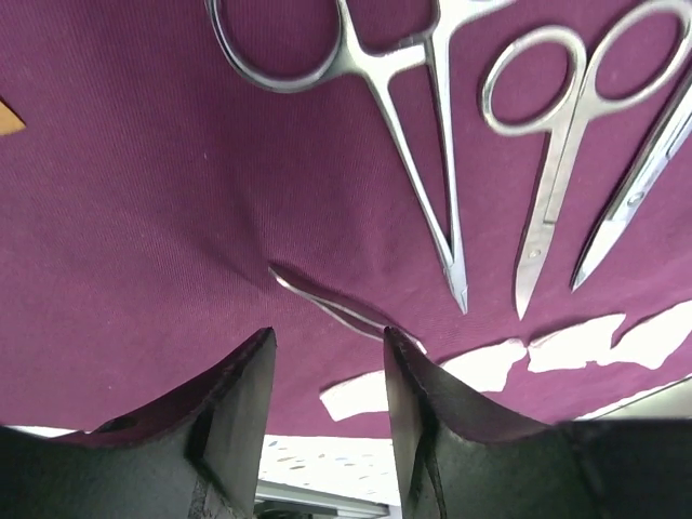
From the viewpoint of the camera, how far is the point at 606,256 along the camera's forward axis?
174 millimetres

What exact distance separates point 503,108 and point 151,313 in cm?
13.5

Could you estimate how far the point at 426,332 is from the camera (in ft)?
0.67

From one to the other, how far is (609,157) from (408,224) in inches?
2.56

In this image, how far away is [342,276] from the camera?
0.509 feet

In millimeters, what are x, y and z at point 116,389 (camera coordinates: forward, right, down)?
(199, -113, 60)

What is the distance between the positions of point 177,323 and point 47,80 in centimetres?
9.8

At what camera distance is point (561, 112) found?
0.366 ft

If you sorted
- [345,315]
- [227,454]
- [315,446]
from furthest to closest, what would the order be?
[315,446] → [345,315] → [227,454]

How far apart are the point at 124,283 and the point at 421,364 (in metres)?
0.10

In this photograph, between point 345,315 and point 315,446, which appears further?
point 315,446

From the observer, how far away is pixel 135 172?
0.346ft

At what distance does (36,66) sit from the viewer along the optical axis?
0.08m

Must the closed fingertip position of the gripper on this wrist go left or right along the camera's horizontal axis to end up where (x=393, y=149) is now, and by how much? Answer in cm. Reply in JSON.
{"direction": "right", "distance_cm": 1.9}

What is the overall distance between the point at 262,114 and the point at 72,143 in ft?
0.14

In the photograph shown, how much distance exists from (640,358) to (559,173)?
8.74 inches

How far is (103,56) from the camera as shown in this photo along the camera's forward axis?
83mm

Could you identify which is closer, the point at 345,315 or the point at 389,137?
the point at 389,137

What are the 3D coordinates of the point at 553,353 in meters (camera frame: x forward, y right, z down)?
(0.249, 0.119, 0.053)

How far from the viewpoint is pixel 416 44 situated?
0.09 meters

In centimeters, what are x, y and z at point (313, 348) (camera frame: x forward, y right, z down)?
(19.8, -1.9, 4.0)

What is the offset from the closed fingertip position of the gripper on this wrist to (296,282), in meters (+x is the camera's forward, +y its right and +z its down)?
(0.004, -0.012, -0.017)

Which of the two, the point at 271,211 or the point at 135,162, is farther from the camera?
the point at 271,211

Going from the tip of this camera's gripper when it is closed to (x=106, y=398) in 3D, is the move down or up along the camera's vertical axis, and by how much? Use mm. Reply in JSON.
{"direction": "down", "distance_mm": 42}

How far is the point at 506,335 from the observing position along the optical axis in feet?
0.73

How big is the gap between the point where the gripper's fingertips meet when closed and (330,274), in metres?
0.02

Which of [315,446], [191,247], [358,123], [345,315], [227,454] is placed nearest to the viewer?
[227,454]
